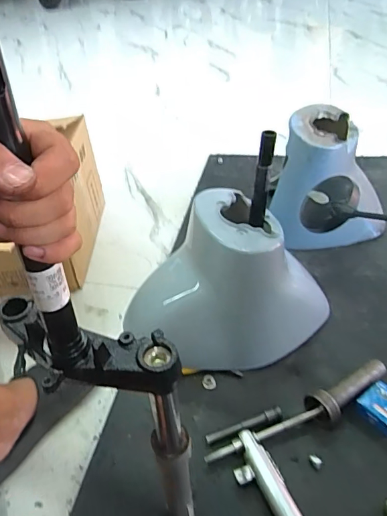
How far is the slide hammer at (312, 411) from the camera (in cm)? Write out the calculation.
Opposite edges: (208, 464), (386, 372)
Real size across the line of sight ≈ 31.9 cm
Size in pixels = sqrt((386 - 208)^2 + (464 - 372)^2) = 200 px
Focal length ≈ 430 px
Distance from the camera = focal length * real size / size in pixels = 430 * 31.9 / 200 = 68.6 cm
